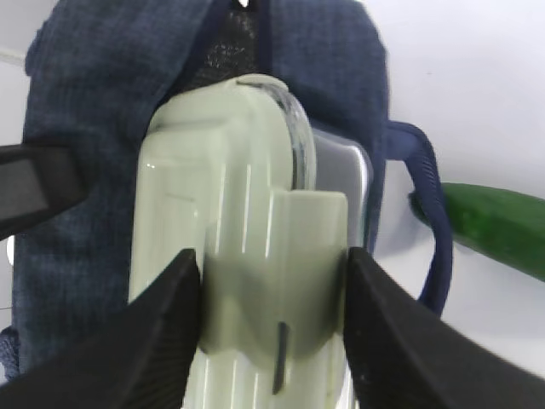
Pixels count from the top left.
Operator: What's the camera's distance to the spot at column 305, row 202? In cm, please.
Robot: 10 cm
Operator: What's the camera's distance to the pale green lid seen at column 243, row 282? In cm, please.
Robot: 10 cm
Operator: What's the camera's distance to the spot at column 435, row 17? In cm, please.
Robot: 31 cm
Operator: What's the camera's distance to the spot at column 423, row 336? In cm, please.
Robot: 8 cm
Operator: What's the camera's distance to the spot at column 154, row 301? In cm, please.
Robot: 9 cm
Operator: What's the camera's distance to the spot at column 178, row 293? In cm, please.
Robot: 9 cm
